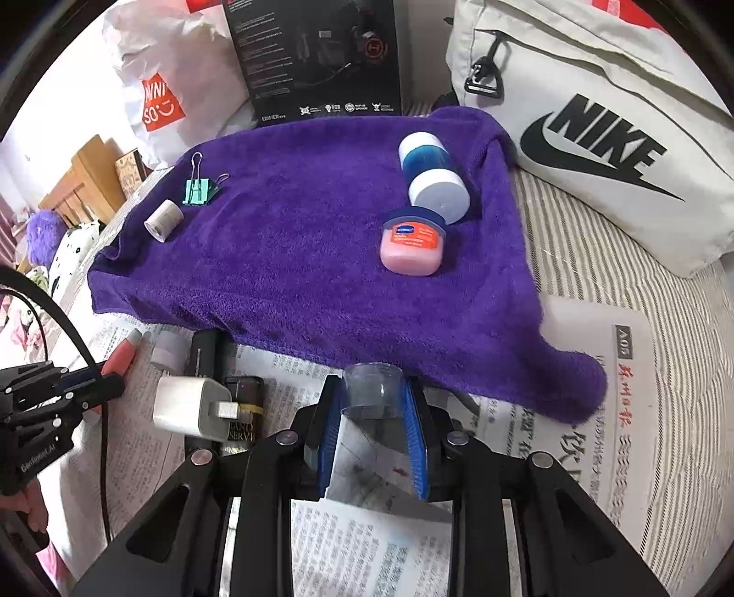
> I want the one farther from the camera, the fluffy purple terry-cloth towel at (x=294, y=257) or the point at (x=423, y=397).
It would be the fluffy purple terry-cloth towel at (x=294, y=257).
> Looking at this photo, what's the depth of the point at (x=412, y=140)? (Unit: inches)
Its depth is about 7.0 in.
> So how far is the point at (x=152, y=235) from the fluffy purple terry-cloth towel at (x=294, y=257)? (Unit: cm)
The distance is about 18.4 cm.
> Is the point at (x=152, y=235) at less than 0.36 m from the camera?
yes
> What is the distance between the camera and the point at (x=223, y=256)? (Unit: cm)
Approximately 18.1 cm.
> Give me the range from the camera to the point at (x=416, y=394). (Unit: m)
0.102 m.
